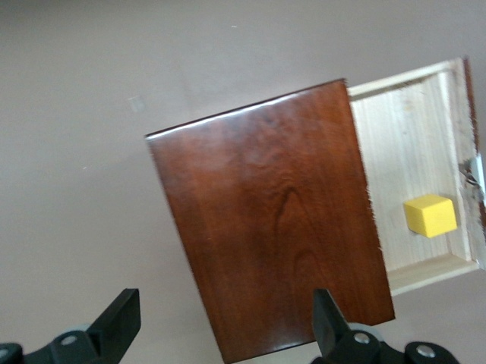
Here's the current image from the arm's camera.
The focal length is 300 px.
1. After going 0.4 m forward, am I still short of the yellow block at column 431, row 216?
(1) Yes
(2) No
(2)
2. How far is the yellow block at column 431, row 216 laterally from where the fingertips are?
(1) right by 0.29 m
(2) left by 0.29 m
(1)
